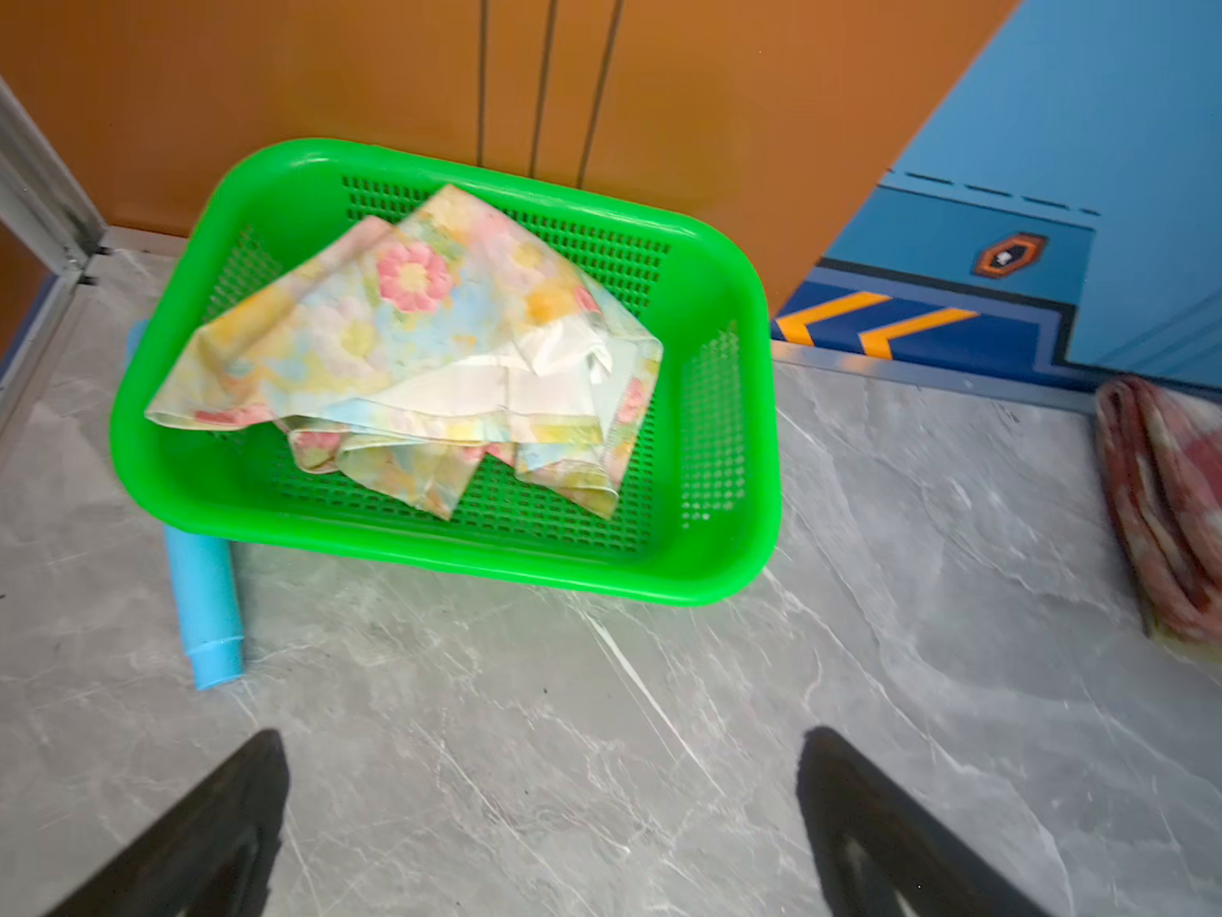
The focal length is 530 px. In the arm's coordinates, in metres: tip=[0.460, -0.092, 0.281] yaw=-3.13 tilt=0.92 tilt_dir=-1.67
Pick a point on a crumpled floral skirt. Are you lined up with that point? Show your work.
Crumpled floral skirt: at (415, 345)
Going straight down, the gripper lands at: (478, 737)
Error right in the image: about -0.056 m
Error up in the image: about 0.224 m
Image right, in the arm's axes = (cos(yaw), sin(yaw)) = (cos(-3.13), sin(-3.13)) = (-1.000, -0.012)
Image up, in the arm's axes = (-sin(yaw), cos(yaw)) = (0.012, -1.000)
Move = error right * image right + error up * image up = -0.056 * (-1.000, -0.012) + 0.224 * (0.012, -1.000) = (0.059, -0.223) m
Target = tip + move = (0.460, -0.092) + (0.059, -0.223) = (0.519, -0.315) m
Distance to move = sqrt(0.059^2 + (-0.223)^2) = 0.231 m
Lined up (within 0.02 m)? 0.231 >= 0.02, so no
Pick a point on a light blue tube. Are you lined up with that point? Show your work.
Light blue tube: at (206, 607)
Going straight down, the gripper lands at: (478, 737)
Error right in the image: about -0.163 m
Error up in the image: about 0.065 m
Image right, in the arm's axes = (cos(yaw), sin(yaw)) = (cos(-3.13), sin(-3.13)) = (-1.000, -0.012)
Image up, in the arm's axes = (-sin(yaw), cos(yaw)) = (0.012, -1.000)
Move = error right * image right + error up * image up = -0.163 * (-1.000, -0.012) + 0.065 * (0.012, -1.000) = (0.164, -0.063) m
Target = tip + move = (0.460, -0.092) + (0.164, -0.063) = (0.624, -0.155) m
Distance to move = sqrt(0.164^2 + (-0.063)^2) = 0.176 m
Lined up (within 0.02 m)? 0.176 >= 0.02, so no
